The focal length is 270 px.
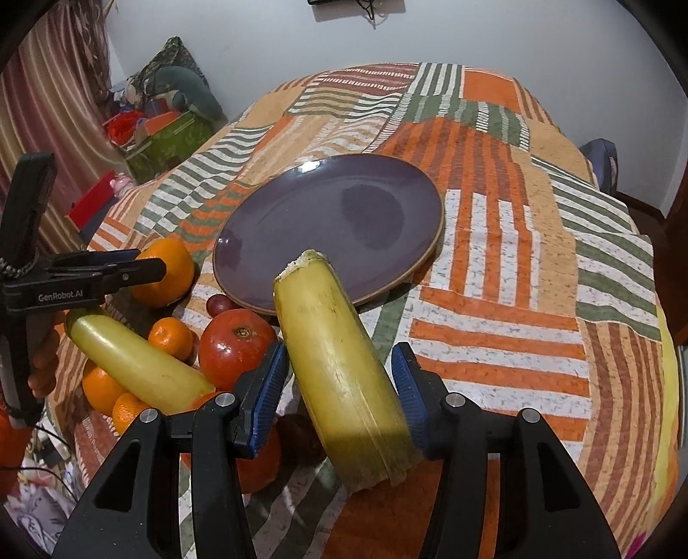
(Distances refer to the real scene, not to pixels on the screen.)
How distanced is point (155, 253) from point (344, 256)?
160mm

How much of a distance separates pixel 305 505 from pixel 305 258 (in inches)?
4.62

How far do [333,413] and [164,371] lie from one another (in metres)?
0.10

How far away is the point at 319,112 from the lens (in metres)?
0.39

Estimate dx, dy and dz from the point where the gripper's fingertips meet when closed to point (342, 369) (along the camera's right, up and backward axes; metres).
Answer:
(0.001, 0.005, 0.032)

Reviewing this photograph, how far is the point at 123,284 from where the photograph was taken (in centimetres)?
14.1

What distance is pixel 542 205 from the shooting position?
17.8cm

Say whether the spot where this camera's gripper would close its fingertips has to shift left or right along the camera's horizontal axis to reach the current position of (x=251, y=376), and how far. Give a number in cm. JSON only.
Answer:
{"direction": "left", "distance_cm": 3.0}

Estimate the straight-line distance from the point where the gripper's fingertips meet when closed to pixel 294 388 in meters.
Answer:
0.03

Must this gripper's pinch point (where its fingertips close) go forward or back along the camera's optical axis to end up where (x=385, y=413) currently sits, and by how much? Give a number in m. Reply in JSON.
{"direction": "back", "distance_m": 0.043}

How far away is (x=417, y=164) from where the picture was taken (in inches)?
10.15

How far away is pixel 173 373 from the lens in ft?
0.39

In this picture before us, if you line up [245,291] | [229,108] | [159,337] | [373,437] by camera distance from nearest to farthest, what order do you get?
[373,437] → [159,337] → [245,291] → [229,108]

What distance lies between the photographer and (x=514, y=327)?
13.1 centimetres

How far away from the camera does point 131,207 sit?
0.32 meters

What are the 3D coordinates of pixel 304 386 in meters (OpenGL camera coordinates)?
(-0.013, -0.041, -0.102)

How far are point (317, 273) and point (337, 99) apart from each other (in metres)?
0.43

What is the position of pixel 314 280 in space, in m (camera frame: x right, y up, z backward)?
(-0.010, 0.002, -0.120)

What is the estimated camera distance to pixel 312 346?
0.343ft

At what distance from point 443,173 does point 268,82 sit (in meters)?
1.39

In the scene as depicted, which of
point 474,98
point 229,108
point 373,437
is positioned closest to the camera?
point 373,437

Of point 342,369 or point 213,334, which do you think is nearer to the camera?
point 342,369

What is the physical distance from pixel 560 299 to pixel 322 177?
23.9 centimetres

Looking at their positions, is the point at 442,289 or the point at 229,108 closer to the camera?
the point at 442,289

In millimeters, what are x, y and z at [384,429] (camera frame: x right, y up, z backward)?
(17, -50, -82)

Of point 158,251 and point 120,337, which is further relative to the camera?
point 158,251

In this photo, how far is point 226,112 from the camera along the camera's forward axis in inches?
50.19
